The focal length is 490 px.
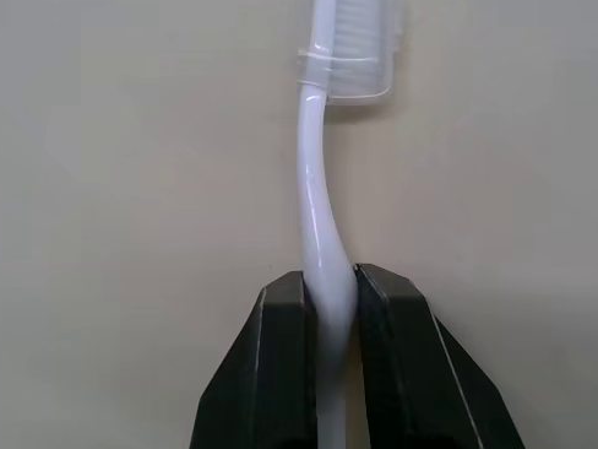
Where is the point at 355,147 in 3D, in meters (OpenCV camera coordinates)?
(0.013, -0.017, 0.110)

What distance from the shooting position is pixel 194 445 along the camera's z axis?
0.199ft

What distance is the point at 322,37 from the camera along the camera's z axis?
4.10 inches

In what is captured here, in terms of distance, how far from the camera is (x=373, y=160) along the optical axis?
109 millimetres

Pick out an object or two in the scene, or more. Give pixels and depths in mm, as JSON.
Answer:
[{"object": "slim white plastic toothbrush", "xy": [319, 201], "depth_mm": 95}]

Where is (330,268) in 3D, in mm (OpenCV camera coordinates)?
(6, 8, 88)

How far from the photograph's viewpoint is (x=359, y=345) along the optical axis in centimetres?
8.7

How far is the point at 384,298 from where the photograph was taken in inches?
2.94

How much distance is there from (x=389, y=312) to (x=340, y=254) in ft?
0.07

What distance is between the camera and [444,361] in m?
0.07

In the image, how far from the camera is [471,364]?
66mm

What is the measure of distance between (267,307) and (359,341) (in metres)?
0.02

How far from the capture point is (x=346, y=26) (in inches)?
4.13

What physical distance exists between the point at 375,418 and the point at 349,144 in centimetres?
6.1
